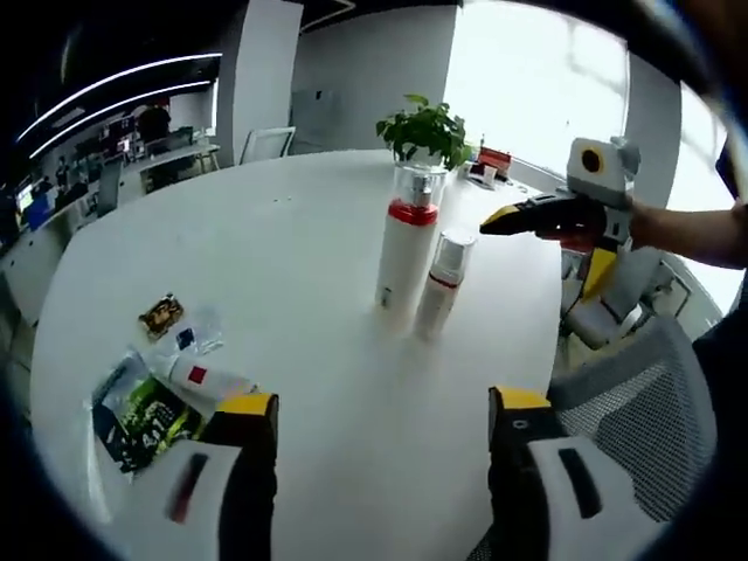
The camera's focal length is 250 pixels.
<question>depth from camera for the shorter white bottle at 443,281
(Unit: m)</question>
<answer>It's about 0.204 m away.</answer>
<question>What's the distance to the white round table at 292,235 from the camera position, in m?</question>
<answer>About 0.406 m from the camera.</answer>
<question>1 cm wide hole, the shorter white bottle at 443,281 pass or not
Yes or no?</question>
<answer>no</answer>
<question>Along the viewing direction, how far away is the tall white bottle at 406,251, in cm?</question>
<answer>Roughly 22.1 cm.</answer>
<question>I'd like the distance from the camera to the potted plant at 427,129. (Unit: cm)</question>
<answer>It's about 78.0 cm away.</answer>
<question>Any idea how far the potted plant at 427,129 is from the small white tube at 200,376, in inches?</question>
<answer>Close to 37.5 in.</answer>
